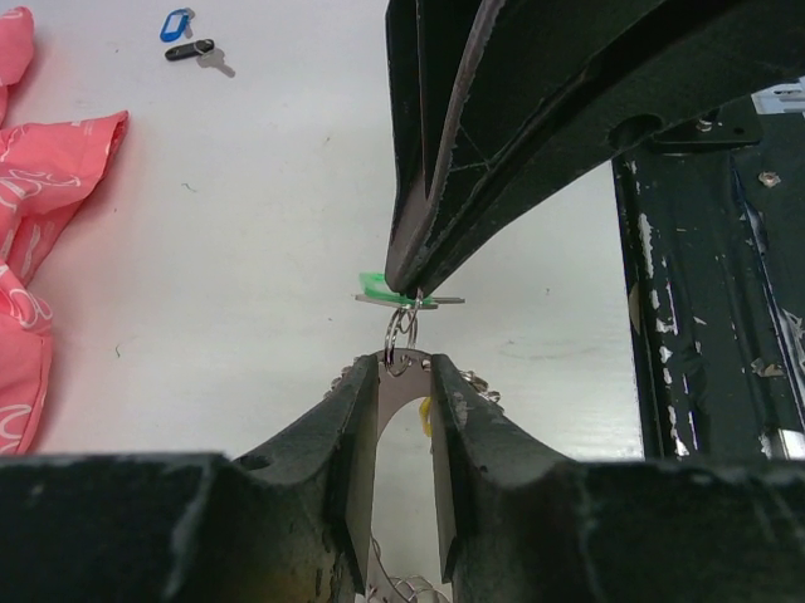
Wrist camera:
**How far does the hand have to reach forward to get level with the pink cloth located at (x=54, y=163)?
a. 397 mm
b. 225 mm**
b

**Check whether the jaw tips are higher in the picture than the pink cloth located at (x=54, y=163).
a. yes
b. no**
b

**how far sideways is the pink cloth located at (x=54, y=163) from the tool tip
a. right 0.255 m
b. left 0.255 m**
b

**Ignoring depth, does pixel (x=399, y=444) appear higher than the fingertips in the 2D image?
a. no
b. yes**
a

